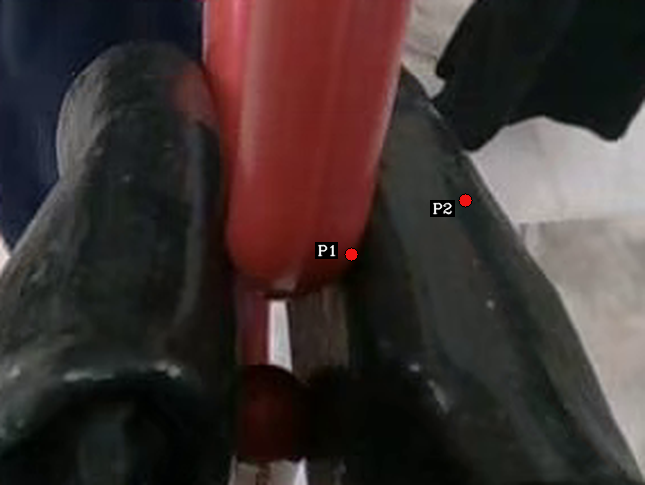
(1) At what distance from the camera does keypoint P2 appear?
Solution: 3 inches
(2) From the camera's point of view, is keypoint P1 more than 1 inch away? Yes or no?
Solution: Yes
